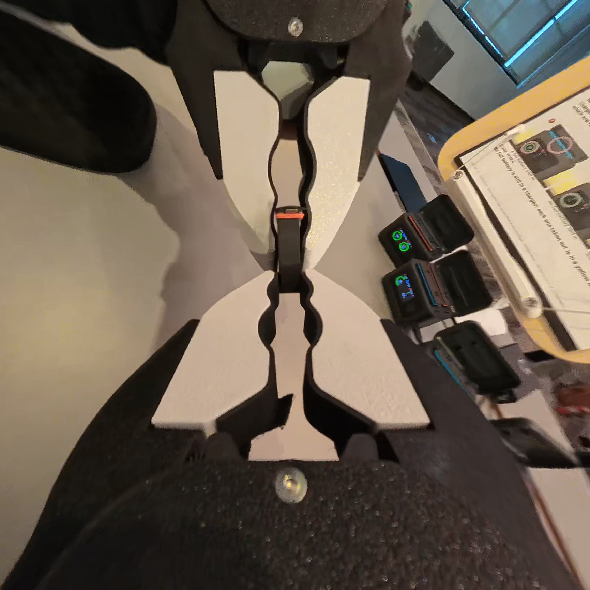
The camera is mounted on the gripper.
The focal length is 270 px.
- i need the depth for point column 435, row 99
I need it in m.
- Roughly 4.321 metres from the viewpoint.
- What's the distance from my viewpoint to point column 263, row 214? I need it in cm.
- The camera is 13.1 centimetres from point column 263, row 214.
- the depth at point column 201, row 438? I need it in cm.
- I'd say 6.2 centimetres.
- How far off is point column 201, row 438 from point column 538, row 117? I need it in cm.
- approx 51.7 centimetres
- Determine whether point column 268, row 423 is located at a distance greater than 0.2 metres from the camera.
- No.
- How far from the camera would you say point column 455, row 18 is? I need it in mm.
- Around 3544 millimetres.
